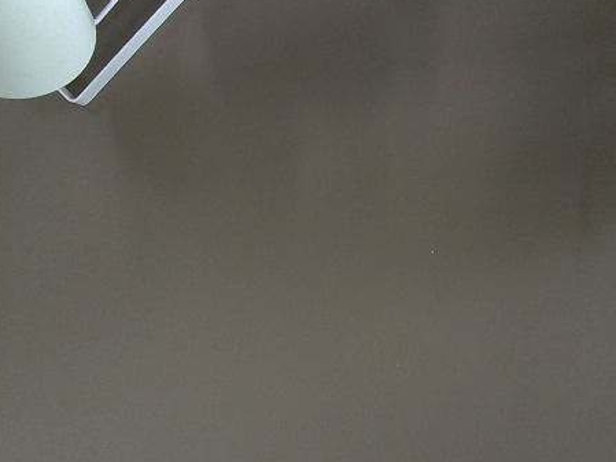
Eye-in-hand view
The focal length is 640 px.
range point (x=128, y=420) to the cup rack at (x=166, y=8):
263 millimetres
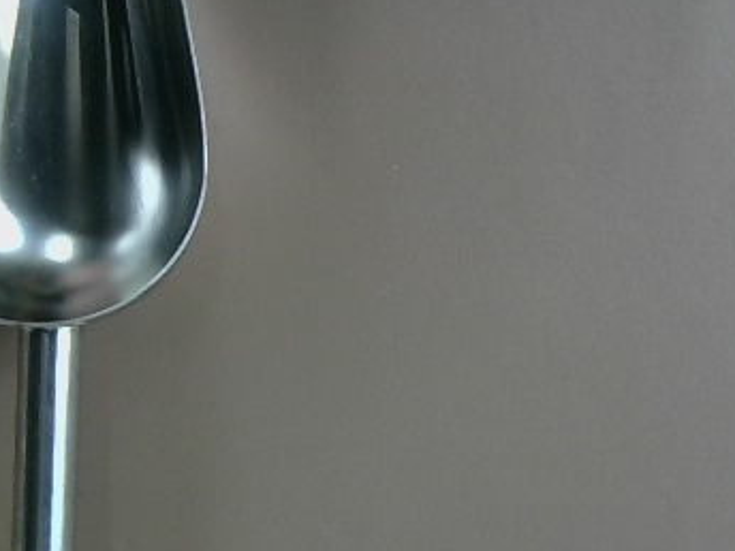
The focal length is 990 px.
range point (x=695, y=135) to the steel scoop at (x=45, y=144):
226 millimetres
